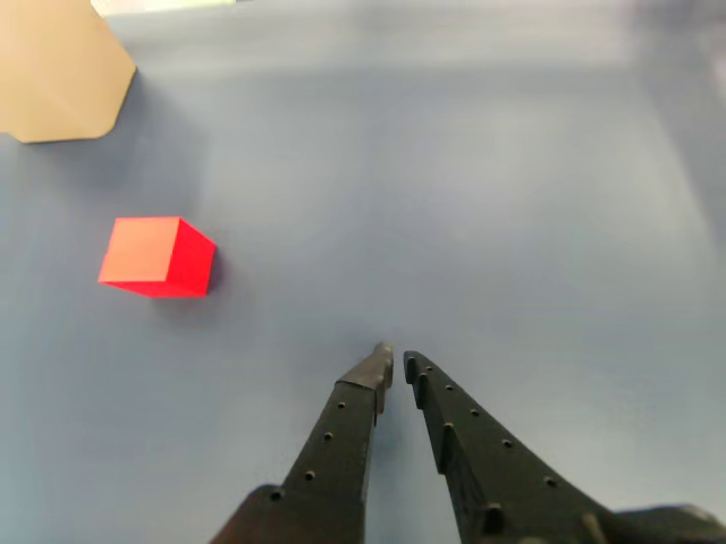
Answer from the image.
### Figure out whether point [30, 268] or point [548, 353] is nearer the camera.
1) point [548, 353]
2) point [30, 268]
1

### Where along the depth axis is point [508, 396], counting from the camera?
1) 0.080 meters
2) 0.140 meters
2

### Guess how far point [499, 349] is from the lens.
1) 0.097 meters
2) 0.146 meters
2

